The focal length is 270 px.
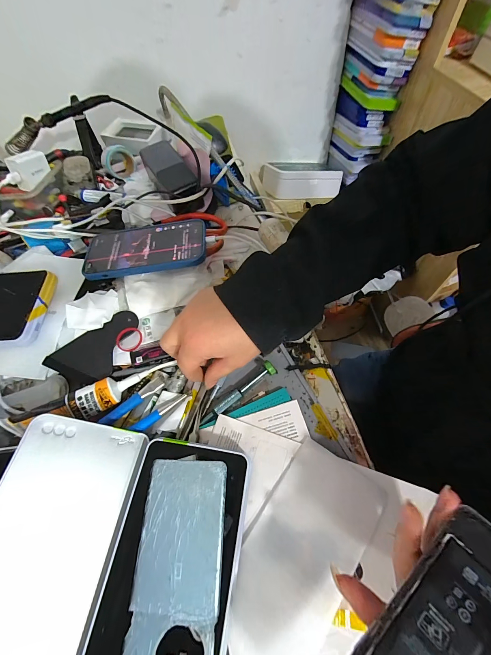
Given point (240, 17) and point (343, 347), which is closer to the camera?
point (240, 17)

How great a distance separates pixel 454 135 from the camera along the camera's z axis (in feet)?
0.801

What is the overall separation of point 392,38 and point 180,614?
1.031 metres

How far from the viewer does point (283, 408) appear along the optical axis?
0.958 feet

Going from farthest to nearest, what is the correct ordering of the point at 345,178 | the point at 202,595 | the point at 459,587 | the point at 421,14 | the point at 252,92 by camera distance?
the point at 345,178 > the point at 252,92 > the point at 421,14 > the point at 202,595 > the point at 459,587

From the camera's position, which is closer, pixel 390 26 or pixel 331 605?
pixel 331 605

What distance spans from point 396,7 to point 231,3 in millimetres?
354

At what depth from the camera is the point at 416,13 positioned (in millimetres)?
579

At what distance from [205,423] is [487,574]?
0.760ft

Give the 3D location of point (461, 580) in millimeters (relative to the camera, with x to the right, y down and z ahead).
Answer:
(123, 145, 154)

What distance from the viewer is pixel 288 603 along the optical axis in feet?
0.706

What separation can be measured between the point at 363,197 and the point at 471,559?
0.972ft

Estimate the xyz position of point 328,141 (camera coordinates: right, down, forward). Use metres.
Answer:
(0.286, -0.646, 0.936)

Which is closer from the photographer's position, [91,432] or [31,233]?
[91,432]

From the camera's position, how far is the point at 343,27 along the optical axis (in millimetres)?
697

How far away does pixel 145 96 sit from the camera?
2.412 feet

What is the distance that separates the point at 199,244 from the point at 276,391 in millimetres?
209

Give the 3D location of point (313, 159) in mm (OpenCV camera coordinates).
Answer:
(237, -591, 948)

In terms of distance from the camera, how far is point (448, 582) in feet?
0.510

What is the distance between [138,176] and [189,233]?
226 millimetres

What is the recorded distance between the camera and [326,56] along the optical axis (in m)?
0.729

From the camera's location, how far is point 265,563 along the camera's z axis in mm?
227

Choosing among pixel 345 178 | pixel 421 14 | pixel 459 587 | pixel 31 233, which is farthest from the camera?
pixel 345 178
